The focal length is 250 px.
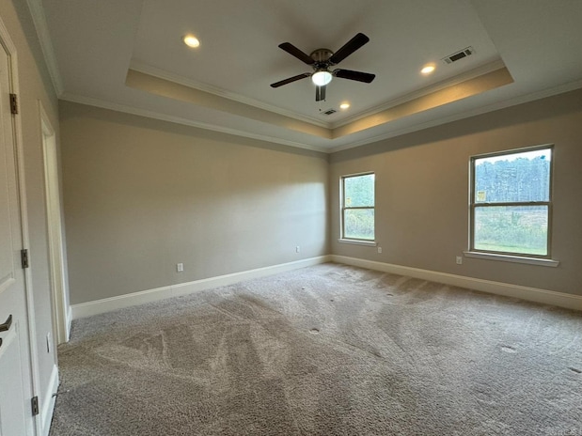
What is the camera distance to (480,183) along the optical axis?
3.75 metres

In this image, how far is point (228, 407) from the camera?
161 centimetres

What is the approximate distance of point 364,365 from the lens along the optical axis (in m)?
2.01

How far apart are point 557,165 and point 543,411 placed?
117 inches

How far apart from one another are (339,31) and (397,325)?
3049mm

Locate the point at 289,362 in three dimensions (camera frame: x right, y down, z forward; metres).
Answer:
(-0.01, 1.20, 2.06)

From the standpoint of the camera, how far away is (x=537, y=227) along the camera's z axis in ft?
10.8

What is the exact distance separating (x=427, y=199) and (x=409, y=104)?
1585 mm

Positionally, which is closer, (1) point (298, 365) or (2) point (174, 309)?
(1) point (298, 365)

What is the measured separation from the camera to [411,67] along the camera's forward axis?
3034mm

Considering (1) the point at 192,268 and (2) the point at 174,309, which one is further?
(1) the point at 192,268

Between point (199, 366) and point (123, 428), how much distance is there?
0.61 m

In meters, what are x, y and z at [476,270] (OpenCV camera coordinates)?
(2.81, 0.79, 3.75)

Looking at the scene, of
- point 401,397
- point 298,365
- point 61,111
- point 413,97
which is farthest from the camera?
point 413,97

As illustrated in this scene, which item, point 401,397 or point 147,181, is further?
point 147,181

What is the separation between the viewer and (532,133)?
3241mm

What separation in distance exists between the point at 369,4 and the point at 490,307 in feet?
11.8

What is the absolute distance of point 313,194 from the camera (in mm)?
5604

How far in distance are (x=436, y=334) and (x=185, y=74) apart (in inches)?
160

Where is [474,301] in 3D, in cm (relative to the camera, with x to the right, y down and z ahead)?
(245, 111, 331)

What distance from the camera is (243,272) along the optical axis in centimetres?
449

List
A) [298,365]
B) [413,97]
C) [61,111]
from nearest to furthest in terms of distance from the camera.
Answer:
[298,365] → [61,111] → [413,97]

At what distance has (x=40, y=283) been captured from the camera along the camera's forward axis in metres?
1.62
